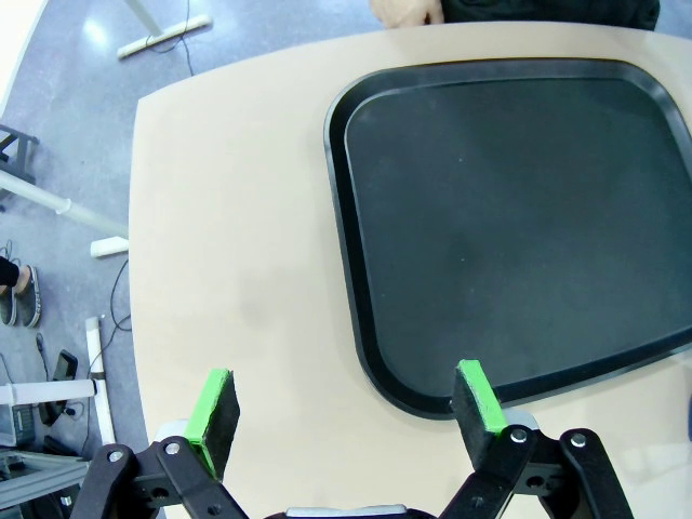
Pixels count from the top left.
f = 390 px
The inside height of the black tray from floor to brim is 11mm.
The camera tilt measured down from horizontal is 77°.
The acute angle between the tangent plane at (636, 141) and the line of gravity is 90°.
